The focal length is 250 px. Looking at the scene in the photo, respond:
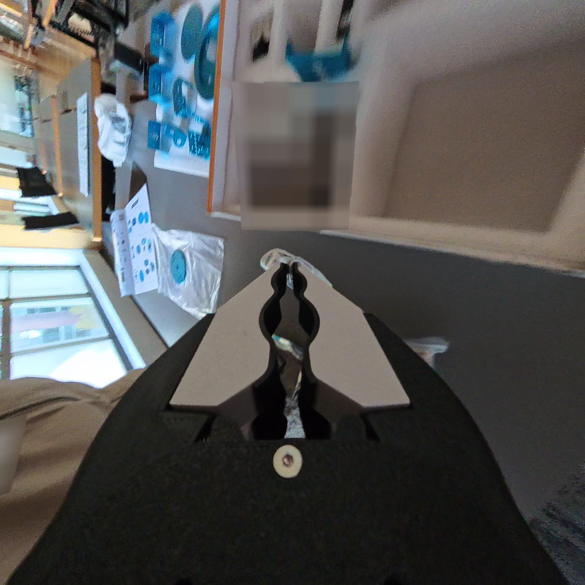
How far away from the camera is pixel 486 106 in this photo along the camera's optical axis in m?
0.178

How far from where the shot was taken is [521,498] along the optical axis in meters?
0.189

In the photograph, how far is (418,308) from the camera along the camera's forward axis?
9.01 inches

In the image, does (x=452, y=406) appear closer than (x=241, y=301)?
Yes

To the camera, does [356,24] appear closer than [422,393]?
No

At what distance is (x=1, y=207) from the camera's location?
4.508m

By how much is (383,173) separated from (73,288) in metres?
4.974

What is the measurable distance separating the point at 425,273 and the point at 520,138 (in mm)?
110

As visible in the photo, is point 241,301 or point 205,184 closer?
point 241,301

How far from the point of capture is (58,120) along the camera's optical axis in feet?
5.740

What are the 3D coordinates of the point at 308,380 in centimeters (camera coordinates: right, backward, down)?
(0.5, -7.2, 2.6)

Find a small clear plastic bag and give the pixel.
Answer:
[274, 256]

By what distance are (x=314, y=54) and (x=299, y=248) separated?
0.609 feet

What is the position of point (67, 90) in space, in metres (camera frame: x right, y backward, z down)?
(-1.293, -1.412, -1.163)

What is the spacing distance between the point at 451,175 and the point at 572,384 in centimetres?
17.0

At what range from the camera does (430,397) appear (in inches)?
2.58

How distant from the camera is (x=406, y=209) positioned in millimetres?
222

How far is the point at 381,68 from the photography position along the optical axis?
0.169m
